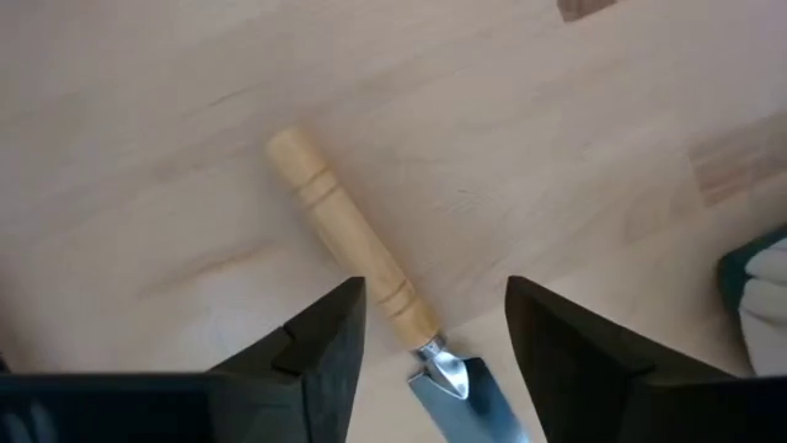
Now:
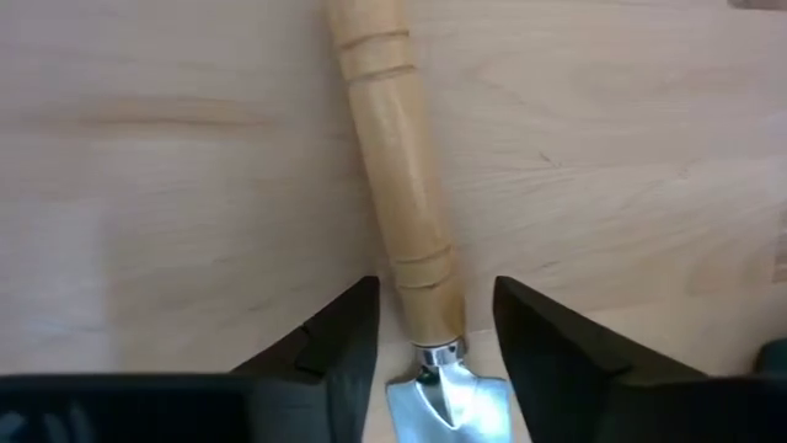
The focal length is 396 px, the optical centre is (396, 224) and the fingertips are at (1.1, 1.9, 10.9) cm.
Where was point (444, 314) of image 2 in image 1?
[415, 325]
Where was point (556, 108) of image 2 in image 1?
[458, 154]
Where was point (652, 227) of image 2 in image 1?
[573, 205]
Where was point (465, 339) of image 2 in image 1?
[442, 336]
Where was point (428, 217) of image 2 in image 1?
[380, 273]
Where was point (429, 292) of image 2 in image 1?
[399, 318]
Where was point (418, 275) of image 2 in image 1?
[388, 309]
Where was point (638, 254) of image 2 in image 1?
[570, 228]
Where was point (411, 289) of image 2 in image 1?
[389, 318]
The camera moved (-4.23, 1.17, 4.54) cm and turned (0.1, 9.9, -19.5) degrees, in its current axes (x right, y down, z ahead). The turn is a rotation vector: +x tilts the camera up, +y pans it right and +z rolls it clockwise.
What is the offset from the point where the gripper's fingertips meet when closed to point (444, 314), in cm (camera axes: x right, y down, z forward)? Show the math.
Same point in image 1: (415, 325)
Lens distortion: small
Without the rotation = (415, 325) rotated by (-0.1, -9.9, 19.5) degrees = (312, 316)
Disparity in x = 312 - 444 = -132 px
Pixels from centre = 312 - 396 = -84 px
Depth = (focal length * move right - pixels from centre * move ahead) / disparity = (396 * (-4.23) - (-84) * 4.54) / (-132) = (-1675.08 - (-381.36)) / (-132) = -1293.72 / (-132) = 9.8 cm
Right of the camera = (x - centre x) * depth / focal length = (444 - 396) * 9.8 / 396 = 1.2 cm
Down from the camera = (y - centre y) * depth / focal length = (314 - 224) * 9.8 / 396 = 2.2 cm
Offset = (right, down, depth) - fingertips = (1.2, 2.2, 9.8) - (1.1, 1.9, 10.9) = (0.1, 0.3, -1.1) cm
Between the fingers? yes
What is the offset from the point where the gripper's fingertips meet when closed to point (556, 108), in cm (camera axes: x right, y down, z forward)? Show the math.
Same point in image 1: (458, 154)
Lens distortion: small
Without the rotation = (458, 154) rotated by (-0.1, -9.9, 19.5) degrees = (410, 169)
Disparity in x = 410 - 556 = -146 px
Pixels from centre = 410 - 396 = 14 px
Depth = (focal length * move right - pixels from centre * move ahead) / disparity = (396 * (-4.23) - 14 * 4.54) / (-146) = (-1675.08 - 63.56) / (-146) = -1738.64 / (-146) = 11.9 cm
Right of the camera = (x - centre x) * depth / focal length = (556 - 396) * 11.9 / 396 = 4.8 cm
Down from the camera = (y - centre y) * depth / focal length = (108 - 224) * 11.9 / 396 = -3.5 cm
Offset = (right, down, depth) - fingertips = (4.8, -3.5, 11.9) - (1.1, 1.9, 10.9) = (3.7, -5.4, 1.0) cm
Between the fingers? no
